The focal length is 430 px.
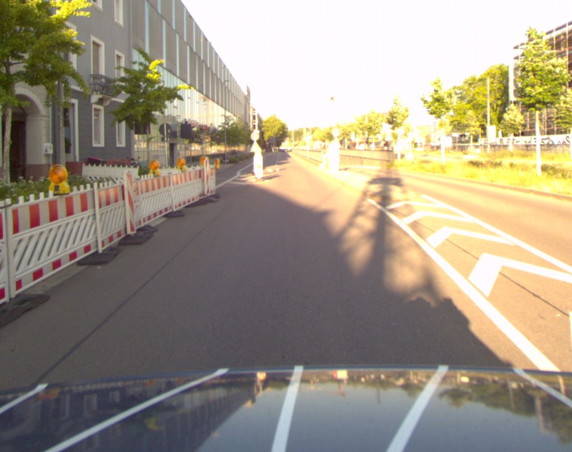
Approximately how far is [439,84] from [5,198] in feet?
77.0

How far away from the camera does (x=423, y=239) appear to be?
7642mm

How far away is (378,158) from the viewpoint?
38717mm

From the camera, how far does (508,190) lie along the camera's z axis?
45.4ft

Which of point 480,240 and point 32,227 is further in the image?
point 480,240

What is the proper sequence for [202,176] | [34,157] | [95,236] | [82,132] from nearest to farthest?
[95,236] < [202,176] < [34,157] < [82,132]

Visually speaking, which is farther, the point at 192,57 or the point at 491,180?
the point at 192,57

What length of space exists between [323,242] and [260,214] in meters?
3.86

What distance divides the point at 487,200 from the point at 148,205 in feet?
30.1

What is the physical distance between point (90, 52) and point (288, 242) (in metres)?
20.1

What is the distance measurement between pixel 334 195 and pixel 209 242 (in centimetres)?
736

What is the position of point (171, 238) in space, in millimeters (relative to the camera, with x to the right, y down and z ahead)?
(-2196, 204, 8556)

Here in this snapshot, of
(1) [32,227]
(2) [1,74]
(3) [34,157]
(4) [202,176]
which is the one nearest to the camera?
(1) [32,227]

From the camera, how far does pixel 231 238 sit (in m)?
8.33

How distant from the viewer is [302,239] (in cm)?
795

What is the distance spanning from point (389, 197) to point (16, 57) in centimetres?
1026

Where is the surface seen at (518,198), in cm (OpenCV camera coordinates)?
(684, -82, 1233)

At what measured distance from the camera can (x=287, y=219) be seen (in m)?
10.3

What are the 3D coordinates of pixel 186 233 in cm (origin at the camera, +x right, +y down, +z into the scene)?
(-205, 11, 910)

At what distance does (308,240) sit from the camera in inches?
307

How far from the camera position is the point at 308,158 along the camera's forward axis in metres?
48.6

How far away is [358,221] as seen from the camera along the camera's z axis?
9.49 m

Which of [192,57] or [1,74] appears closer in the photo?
[1,74]
